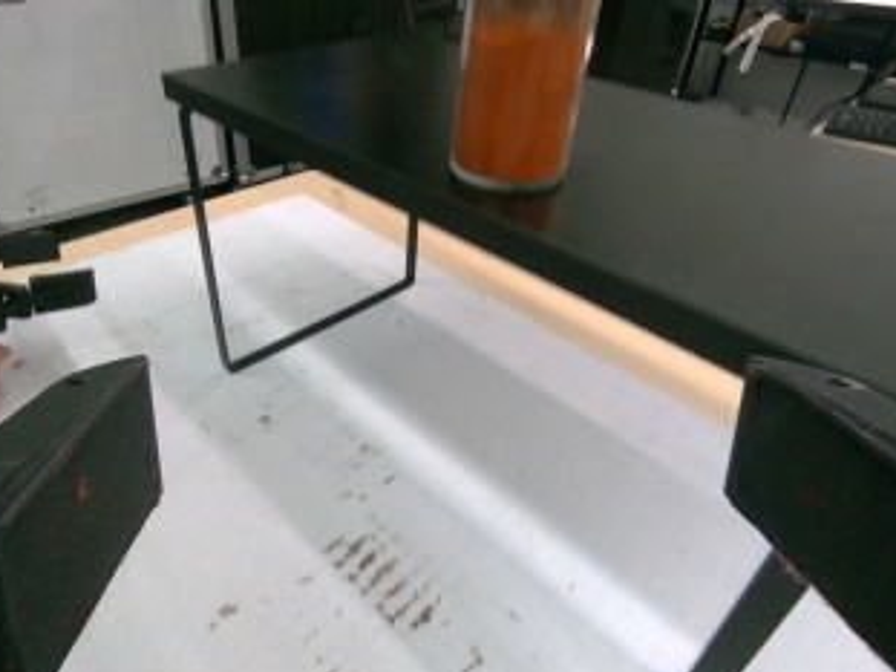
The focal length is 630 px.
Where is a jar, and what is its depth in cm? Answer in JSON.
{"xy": [525, 36], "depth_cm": 20.5}
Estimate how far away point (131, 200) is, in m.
2.012
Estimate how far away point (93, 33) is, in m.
1.720
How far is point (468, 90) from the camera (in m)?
0.226
